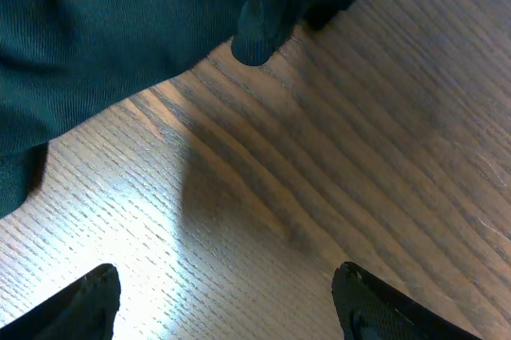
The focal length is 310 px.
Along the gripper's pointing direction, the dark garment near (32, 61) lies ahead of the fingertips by 2in.
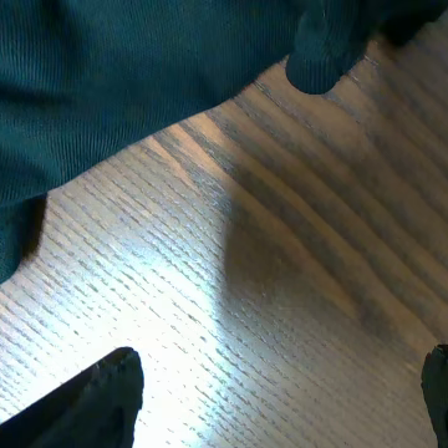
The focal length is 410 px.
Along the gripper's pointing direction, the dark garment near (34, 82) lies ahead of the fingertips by 2in.
